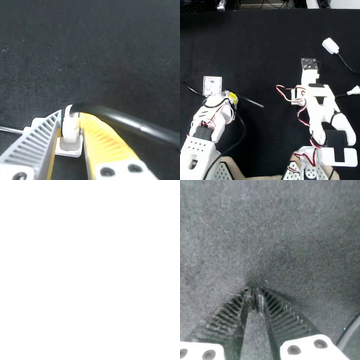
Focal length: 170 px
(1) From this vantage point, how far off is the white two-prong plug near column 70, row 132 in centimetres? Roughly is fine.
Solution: 11
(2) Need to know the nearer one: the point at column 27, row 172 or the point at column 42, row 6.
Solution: point at column 27, row 172
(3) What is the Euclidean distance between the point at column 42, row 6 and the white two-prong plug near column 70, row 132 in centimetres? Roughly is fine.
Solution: 20
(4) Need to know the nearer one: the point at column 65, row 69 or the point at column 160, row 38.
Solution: point at column 65, row 69
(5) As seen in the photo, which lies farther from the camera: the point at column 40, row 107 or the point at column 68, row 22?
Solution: point at column 68, row 22
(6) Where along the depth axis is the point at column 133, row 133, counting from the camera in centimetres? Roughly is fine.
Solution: 19
